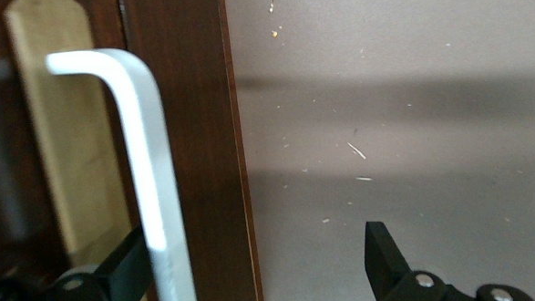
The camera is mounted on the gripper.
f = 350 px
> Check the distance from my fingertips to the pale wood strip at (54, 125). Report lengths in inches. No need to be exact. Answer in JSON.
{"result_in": 4}
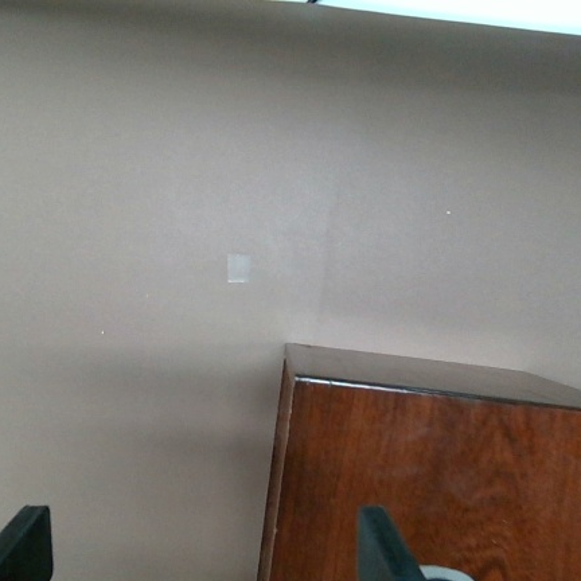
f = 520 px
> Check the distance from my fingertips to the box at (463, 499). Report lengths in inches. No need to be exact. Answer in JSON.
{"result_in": 10}
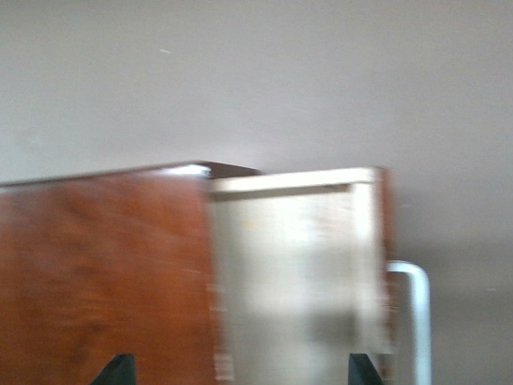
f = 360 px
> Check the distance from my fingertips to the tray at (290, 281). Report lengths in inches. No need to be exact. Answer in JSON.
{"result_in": 7}
